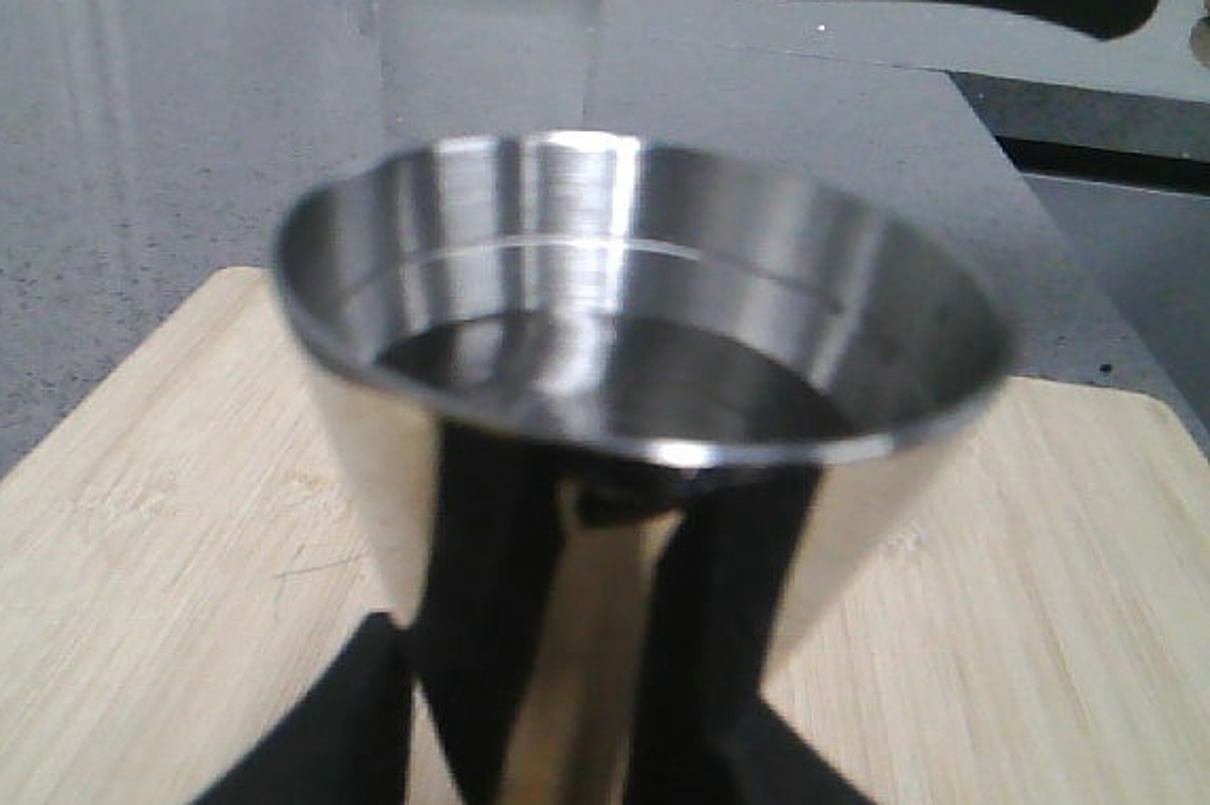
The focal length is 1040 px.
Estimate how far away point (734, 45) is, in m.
0.707
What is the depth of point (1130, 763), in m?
0.183
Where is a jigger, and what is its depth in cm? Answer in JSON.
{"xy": [638, 384], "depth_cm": 9.8}
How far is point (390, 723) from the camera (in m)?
0.090
